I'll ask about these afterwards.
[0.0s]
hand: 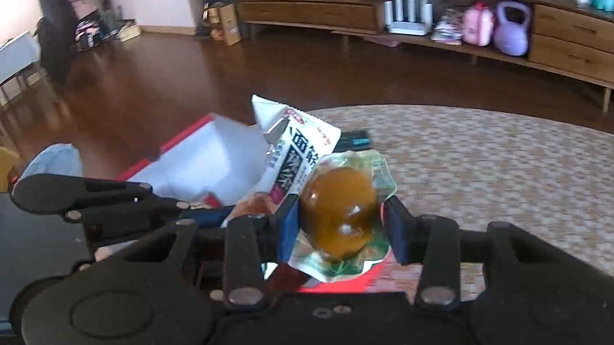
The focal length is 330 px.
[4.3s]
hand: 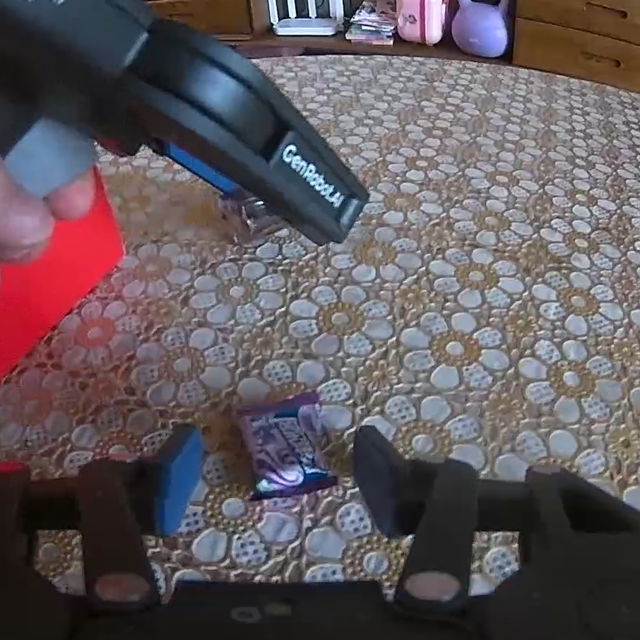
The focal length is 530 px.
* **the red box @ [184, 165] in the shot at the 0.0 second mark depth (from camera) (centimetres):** 40.9
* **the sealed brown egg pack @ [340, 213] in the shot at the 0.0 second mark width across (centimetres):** 3.3
